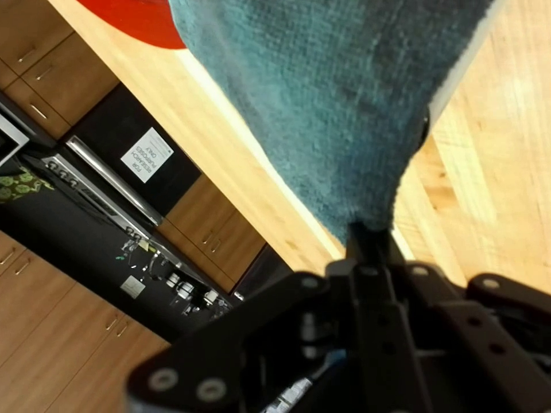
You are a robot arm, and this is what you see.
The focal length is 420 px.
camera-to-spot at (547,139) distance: 23 cm.
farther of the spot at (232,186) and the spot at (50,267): The spot at (50,267).
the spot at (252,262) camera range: 352 cm.
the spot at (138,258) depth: 350 cm.
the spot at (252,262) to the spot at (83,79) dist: 182 cm.
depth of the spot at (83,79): 258 cm.
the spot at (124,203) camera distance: 277 cm.
